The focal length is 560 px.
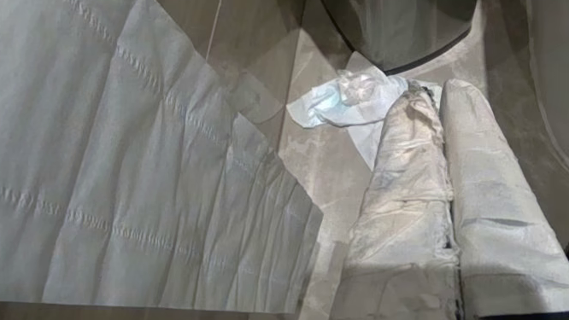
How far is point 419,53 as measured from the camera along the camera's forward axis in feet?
2.349

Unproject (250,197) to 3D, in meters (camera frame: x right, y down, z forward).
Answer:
(-0.017, 0.021, 0.333)

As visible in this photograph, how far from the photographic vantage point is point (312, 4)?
0.814m

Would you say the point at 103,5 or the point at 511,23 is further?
the point at 511,23

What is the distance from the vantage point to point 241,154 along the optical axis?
302 mm

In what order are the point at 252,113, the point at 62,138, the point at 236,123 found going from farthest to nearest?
1. the point at 252,113
2. the point at 236,123
3. the point at 62,138

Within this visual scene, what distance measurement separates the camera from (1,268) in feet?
0.489

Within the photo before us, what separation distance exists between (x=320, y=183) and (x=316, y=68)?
0.168 meters

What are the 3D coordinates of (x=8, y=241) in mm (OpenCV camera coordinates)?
(-65, 20, 150)

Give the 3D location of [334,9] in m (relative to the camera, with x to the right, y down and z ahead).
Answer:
(0.065, -0.189, 0.689)

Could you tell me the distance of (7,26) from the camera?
0.140 m

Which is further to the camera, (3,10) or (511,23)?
(511,23)

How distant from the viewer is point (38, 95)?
15.3 cm

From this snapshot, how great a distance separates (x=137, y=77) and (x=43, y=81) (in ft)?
0.139

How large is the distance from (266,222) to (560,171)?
1.562ft

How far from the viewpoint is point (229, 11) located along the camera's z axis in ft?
1.791

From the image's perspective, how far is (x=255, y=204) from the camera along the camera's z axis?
347 mm

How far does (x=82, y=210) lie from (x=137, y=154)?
1.25 inches

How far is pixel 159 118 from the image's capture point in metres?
0.212

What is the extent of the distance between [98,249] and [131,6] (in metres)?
0.077

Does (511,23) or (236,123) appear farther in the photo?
(511,23)

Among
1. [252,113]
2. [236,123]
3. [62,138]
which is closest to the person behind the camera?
[62,138]

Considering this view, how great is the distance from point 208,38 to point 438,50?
0.363m
